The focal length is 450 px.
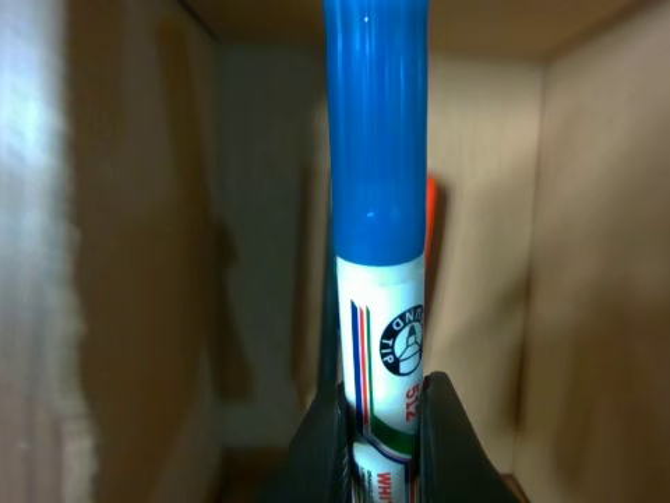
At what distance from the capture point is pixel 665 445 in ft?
0.357

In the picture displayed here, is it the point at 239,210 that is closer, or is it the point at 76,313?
the point at 76,313

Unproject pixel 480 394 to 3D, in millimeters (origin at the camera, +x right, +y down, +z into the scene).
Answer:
(65, 63, 196)

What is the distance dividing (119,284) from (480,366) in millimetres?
147

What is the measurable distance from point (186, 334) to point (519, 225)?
0.447ft

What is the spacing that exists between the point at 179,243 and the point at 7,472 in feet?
0.471

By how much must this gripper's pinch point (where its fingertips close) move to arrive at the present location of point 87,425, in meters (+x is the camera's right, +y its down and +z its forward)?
(-0.061, 0.003, 0.007)

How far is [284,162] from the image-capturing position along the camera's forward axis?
183 mm

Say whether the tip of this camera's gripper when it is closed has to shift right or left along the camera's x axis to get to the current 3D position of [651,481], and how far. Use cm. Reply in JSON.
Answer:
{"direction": "right", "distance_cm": 7.6}

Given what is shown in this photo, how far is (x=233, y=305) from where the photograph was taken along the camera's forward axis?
0.192 m

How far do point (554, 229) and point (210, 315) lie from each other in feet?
0.452

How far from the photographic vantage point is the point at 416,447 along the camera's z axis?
0.225ft

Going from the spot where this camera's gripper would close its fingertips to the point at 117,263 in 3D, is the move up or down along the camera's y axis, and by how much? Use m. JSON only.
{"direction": "up", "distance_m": 0.032}

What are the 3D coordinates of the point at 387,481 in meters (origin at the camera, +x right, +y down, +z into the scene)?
(0.007, 0.029, 0.057)

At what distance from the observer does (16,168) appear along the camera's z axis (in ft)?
0.611

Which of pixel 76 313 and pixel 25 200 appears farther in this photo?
pixel 25 200

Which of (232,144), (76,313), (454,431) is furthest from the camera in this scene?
(232,144)

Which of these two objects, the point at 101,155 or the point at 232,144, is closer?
the point at 101,155

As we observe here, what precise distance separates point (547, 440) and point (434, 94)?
0.143 meters

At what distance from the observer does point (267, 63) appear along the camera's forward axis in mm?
177

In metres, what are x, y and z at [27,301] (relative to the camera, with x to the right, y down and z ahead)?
(-0.125, 0.020, 0.194)

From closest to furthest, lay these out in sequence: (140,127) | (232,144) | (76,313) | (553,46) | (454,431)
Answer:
(454,431) → (76,313) → (140,127) → (553,46) → (232,144)

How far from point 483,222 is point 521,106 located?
0.049 meters

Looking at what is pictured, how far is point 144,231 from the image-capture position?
126 mm

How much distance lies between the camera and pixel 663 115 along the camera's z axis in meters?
0.109

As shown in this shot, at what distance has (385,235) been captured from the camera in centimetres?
6.4

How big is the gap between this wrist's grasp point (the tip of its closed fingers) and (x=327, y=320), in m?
0.099
